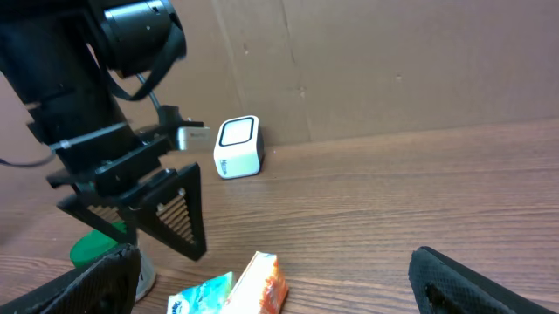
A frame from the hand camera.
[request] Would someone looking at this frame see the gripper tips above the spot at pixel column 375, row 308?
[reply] Yes.
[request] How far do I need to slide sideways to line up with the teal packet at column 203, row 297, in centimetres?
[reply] About 7.5cm left, I think.
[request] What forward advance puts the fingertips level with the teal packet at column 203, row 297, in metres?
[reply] Roughly 0.125m.
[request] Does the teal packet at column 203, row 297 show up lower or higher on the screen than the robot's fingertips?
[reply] In the picture, the teal packet at column 203, row 297 appears lower than the robot's fingertips.
